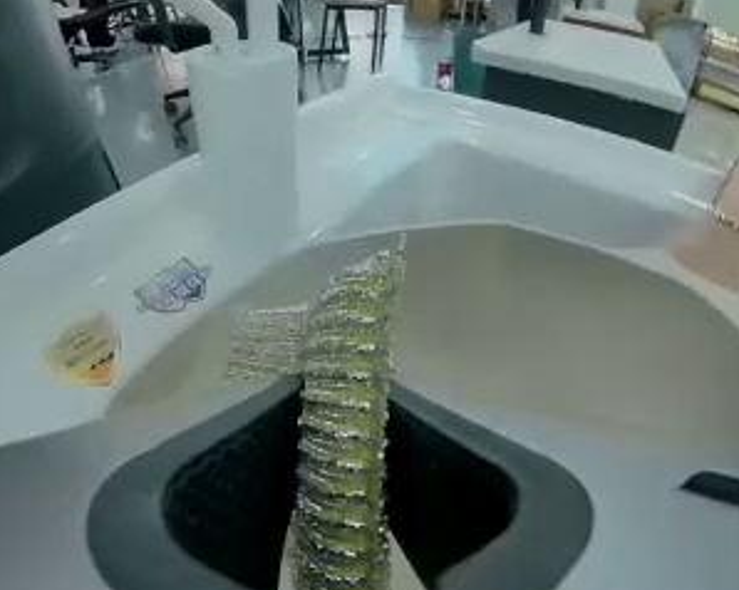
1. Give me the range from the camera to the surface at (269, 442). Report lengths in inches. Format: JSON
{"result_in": 3.6}
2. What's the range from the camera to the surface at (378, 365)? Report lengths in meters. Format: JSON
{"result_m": 0.097}
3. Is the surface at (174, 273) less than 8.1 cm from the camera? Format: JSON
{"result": false}
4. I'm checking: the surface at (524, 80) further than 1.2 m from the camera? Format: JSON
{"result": false}
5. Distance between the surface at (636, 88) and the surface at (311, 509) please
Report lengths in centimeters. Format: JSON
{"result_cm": 73.0}
